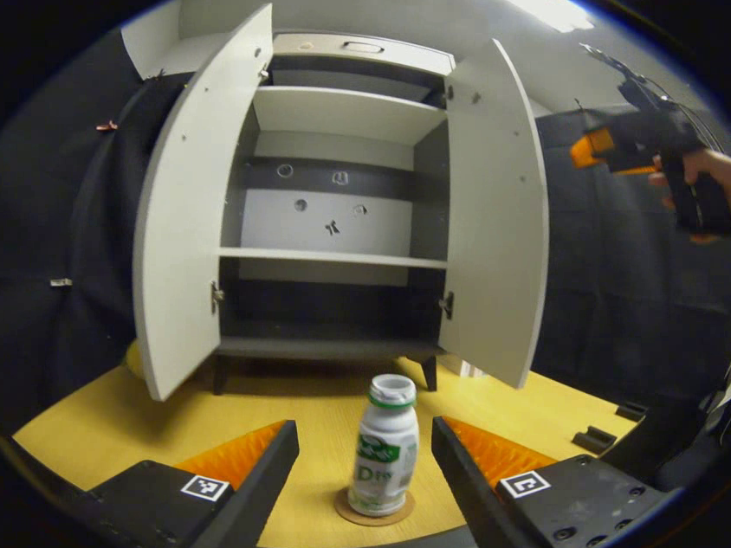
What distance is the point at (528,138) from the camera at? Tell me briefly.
Close to 0.331 m.
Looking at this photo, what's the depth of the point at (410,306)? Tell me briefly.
Approximately 0.741 m.
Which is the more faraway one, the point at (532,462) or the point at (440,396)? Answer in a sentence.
The point at (440,396) is the farther one.
